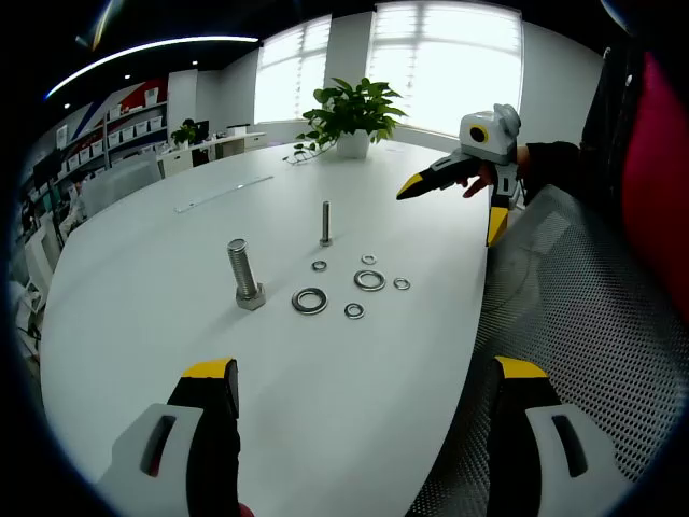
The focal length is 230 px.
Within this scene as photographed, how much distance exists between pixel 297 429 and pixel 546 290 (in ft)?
0.836

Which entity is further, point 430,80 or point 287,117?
point 287,117

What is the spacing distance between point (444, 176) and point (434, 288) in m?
0.155

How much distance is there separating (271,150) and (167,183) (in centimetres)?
59.4

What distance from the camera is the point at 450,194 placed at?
1.893ft

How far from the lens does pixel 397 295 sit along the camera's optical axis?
9.43 inches

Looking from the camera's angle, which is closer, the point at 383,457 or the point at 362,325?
the point at 383,457

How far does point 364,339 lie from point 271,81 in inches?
184.47

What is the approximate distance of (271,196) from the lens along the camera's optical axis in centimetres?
45.9

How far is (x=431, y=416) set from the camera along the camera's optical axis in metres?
0.135

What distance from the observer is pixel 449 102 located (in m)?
2.002

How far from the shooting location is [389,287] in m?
0.251

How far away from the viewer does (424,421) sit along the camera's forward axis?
13.1 cm

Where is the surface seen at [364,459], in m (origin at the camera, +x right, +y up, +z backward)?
(0.005, -0.128, -0.108)

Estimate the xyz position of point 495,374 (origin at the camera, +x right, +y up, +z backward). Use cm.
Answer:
(6.4, -5.1, -8.1)

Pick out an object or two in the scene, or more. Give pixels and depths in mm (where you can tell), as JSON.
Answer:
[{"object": "table", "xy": [141, 292]}, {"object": "large bolt", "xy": [245, 276], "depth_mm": 191}, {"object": "small bolt", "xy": [325, 223], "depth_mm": 292}]

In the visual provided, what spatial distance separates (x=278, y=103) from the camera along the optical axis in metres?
3.189
